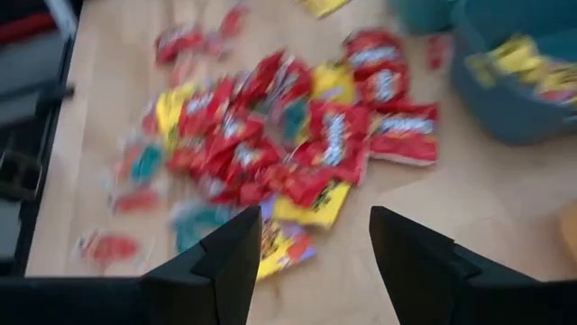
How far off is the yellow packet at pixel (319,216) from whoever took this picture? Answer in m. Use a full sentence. Along the camera's viewing axis, the yellow packet at pixel (319,216) is 0.260 m out.
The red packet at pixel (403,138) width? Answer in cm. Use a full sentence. The red packet at pixel (403,138) is roughly 6.1 cm across.
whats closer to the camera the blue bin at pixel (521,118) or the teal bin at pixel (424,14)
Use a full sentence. Looking at the blue bin at pixel (521,118) and the teal bin at pixel (424,14), what sits nearer the lens is the blue bin.
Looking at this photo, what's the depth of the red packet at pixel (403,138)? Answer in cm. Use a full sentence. Seen from the camera, the red packet at pixel (403,138) lies at a depth of 29.2 cm.
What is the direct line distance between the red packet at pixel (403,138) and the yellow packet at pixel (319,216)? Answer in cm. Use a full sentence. A string stretched from the red packet at pixel (403,138) to the yellow packet at pixel (319,216) would measure 11.7 cm.
